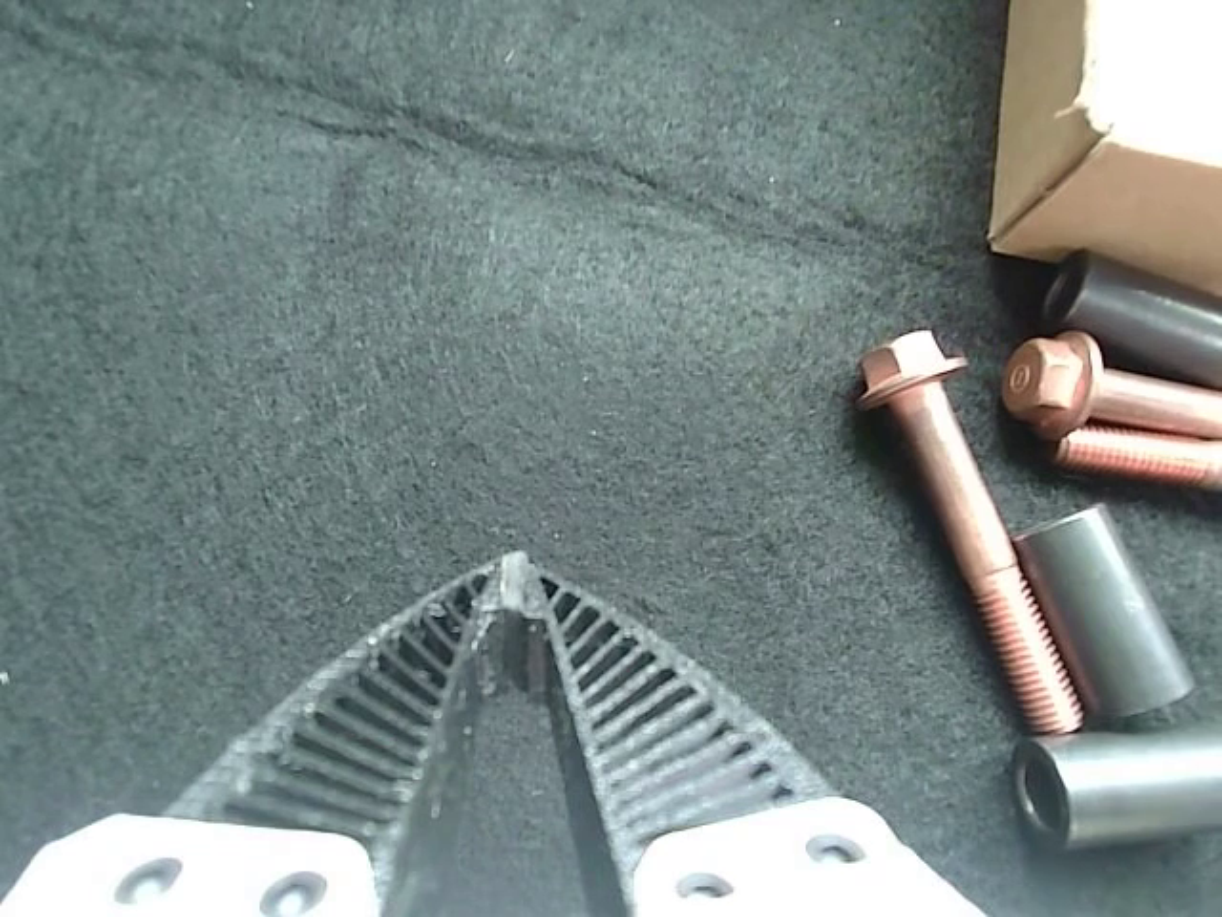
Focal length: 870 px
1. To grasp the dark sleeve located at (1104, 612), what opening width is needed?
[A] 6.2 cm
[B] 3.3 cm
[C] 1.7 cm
[C] 1.7 cm
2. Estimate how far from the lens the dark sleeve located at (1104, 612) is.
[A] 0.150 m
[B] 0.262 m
[A] 0.150 m
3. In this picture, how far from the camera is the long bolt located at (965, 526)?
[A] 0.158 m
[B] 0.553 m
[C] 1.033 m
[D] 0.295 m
[A] 0.158 m
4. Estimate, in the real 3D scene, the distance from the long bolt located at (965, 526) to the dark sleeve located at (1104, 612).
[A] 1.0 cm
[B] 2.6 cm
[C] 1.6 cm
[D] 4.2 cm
[B] 2.6 cm
